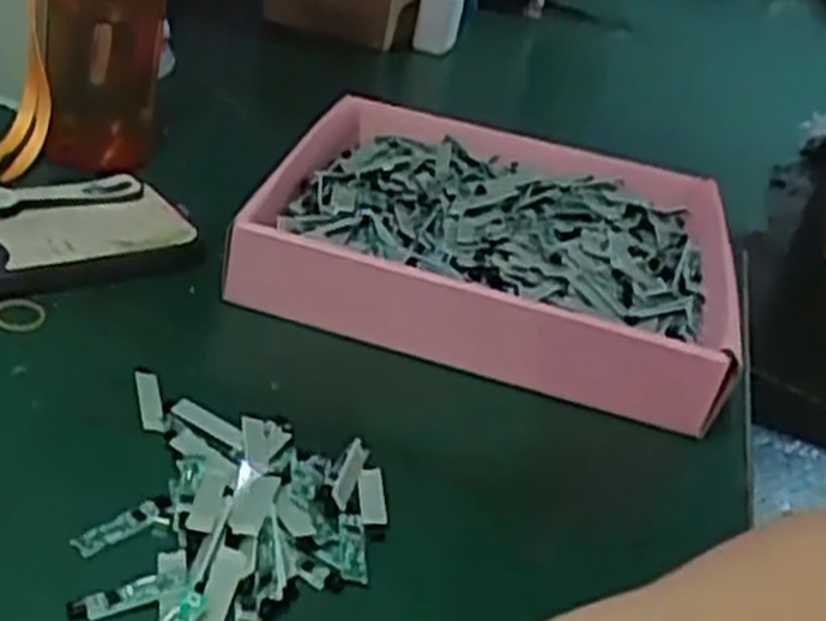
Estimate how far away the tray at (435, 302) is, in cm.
52.4
